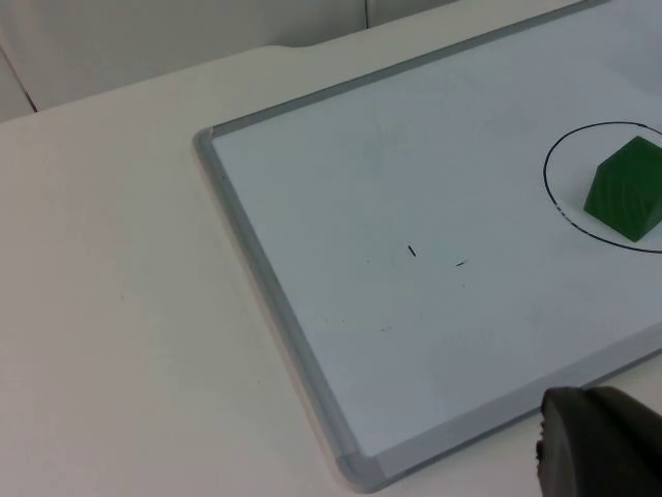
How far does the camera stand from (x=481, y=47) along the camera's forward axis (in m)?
0.69

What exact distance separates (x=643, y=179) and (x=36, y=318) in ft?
1.53

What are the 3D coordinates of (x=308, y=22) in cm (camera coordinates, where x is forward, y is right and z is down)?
(75.2, -3.1, -27.9)

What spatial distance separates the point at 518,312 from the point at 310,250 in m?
0.17

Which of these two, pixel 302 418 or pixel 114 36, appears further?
pixel 114 36

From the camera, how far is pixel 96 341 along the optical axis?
1.568 ft

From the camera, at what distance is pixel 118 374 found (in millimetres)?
457

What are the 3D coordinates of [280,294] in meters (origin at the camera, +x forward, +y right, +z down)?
(0.491, -0.042, 0.027)

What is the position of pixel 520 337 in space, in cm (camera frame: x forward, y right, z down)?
(44.6, 13.0, 5.4)

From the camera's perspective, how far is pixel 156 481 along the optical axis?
0.40 meters

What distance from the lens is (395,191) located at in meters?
0.55

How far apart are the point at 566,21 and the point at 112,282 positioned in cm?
54.8

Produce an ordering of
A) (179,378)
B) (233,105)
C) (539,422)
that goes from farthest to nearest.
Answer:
1. (233,105)
2. (179,378)
3. (539,422)

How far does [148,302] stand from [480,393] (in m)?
0.26

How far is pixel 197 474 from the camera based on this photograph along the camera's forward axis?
40.3 centimetres

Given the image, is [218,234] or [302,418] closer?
[302,418]

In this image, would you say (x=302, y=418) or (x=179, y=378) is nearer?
(x=302, y=418)

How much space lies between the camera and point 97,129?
65.1cm

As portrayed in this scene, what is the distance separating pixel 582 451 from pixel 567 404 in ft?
0.05

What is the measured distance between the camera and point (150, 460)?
1.352 feet

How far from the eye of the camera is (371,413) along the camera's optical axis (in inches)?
16.50

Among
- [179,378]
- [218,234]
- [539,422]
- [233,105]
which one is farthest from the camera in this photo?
[233,105]

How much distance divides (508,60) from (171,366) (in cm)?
45.8
